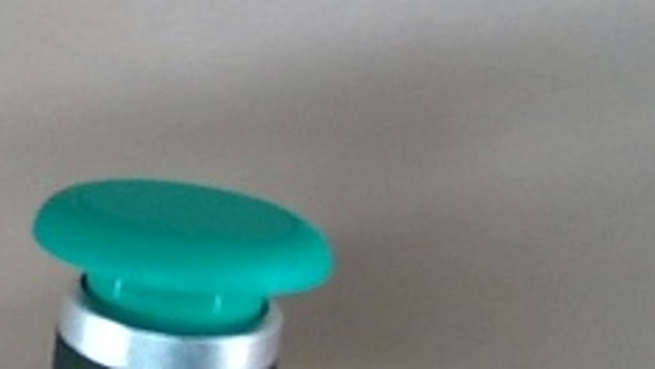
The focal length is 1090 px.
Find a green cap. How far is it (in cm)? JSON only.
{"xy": [183, 258], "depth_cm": 13.2}
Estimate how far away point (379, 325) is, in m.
0.373
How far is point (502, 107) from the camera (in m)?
0.359
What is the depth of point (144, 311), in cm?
13.2
